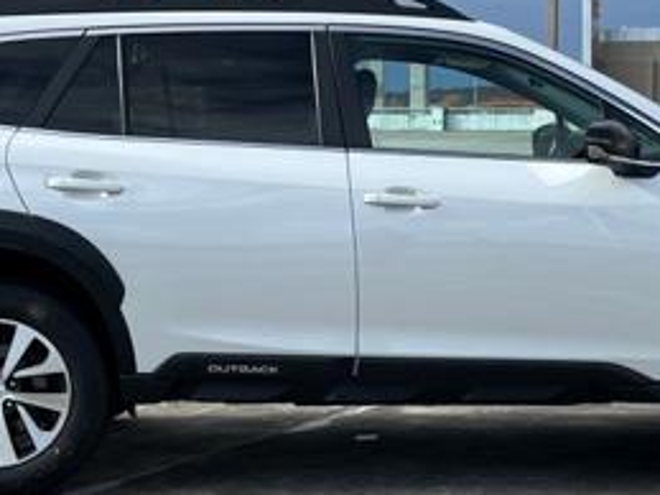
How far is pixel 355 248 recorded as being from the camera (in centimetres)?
700

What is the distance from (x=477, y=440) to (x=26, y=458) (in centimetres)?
230

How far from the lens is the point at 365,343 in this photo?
23.1 feet

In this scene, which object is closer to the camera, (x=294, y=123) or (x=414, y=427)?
(x=294, y=123)

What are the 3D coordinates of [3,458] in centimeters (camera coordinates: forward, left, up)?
(706, 121, -78)

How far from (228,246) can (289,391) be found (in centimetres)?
59

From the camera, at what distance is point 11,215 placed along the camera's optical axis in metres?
7.02

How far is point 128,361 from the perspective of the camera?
7.06 metres

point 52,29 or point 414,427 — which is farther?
point 414,427

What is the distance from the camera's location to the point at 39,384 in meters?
7.05

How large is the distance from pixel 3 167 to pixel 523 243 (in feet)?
6.40

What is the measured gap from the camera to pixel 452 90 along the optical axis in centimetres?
733

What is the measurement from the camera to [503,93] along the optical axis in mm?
7237

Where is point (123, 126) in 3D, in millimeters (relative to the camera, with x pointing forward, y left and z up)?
(7195, 780, 458)

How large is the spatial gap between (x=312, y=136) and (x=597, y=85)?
1098 millimetres

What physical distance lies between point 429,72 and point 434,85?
2.8 inches

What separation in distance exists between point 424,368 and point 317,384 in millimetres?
404

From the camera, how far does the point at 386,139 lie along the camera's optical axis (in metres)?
7.12

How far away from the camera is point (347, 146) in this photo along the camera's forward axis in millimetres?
7110

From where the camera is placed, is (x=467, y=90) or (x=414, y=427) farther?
(x=414, y=427)

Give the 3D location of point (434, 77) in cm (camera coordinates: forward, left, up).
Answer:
(741, -41, 66)
